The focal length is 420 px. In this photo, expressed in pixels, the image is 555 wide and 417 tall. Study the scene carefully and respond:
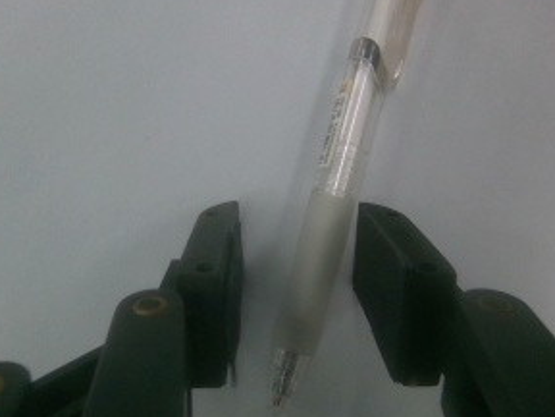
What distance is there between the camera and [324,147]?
0.110 meters

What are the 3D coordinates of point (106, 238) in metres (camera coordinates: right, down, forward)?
(-0.046, 0.008, 0.110)

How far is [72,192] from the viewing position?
11.1 centimetres

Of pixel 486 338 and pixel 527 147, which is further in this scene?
pixel 527 147

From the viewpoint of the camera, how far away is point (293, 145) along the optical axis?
4.55 inches

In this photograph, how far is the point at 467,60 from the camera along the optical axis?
12.1cm

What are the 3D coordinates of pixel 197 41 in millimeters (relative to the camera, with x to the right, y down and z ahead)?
(-23, -48, 119)

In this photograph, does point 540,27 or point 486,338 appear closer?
point 486,338

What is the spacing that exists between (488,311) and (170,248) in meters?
0.076

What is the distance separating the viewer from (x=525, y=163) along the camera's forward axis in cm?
11.7

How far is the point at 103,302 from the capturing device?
108 millimetres

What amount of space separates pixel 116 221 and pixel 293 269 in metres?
0.049

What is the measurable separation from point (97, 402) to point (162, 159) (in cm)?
7.6

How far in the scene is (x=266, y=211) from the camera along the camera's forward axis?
11.3 centimetres

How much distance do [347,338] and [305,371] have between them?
0.014m

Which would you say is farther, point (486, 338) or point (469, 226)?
point (469, 226)

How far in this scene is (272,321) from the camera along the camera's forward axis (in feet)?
0.359

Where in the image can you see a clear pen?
(342, 143)
